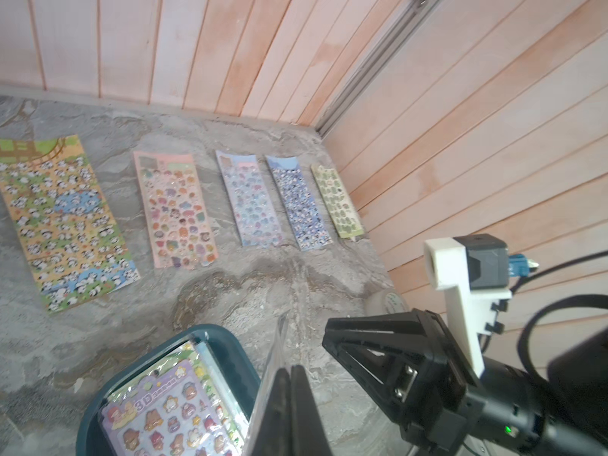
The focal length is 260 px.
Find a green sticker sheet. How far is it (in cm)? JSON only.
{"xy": [339, 203], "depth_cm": 64.2}
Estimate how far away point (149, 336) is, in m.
0.318
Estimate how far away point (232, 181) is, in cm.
48.1
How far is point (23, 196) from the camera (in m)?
0.301
